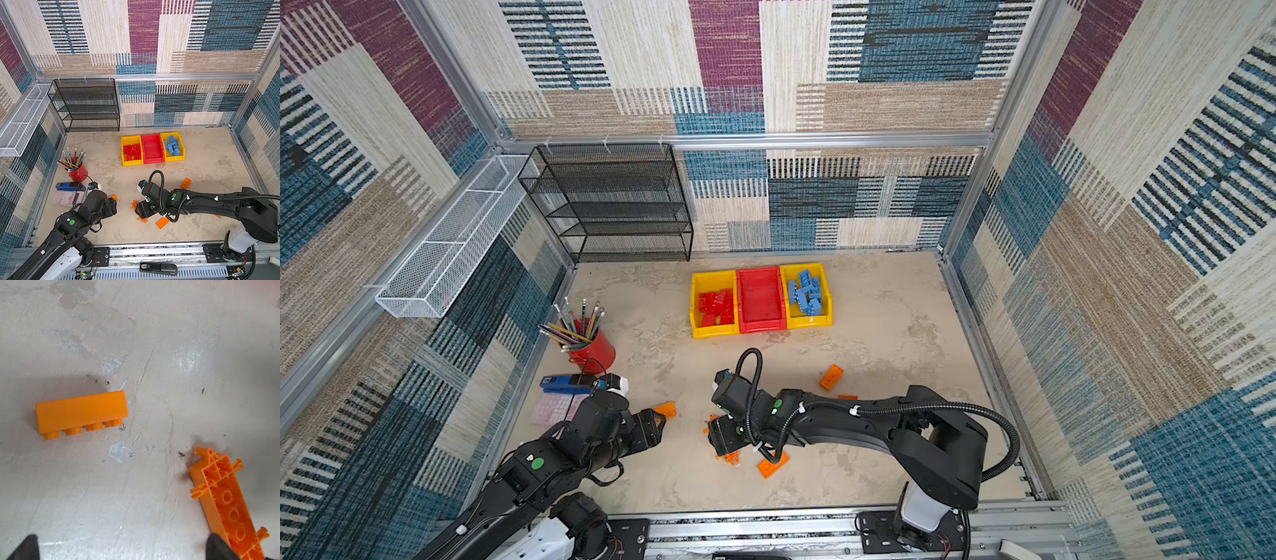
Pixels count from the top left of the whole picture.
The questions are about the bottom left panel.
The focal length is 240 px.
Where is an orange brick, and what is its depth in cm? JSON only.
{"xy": [81, 414], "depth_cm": 16.4}
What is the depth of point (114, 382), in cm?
20.9
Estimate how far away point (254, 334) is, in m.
0.28
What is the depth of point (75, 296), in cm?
20.7
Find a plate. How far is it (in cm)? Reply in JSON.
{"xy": [226, 507], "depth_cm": 21.0}
